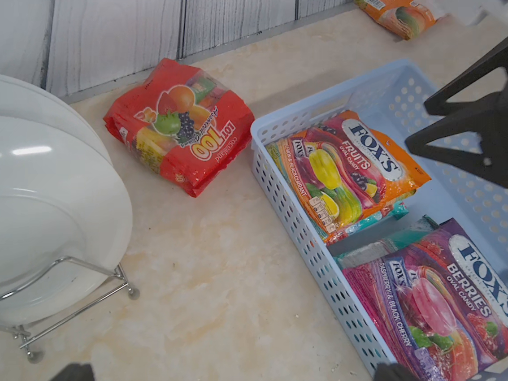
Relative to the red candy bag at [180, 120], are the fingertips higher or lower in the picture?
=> lower
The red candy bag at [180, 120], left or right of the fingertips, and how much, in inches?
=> left 2.2 in
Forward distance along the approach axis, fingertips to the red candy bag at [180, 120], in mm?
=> 323 mm
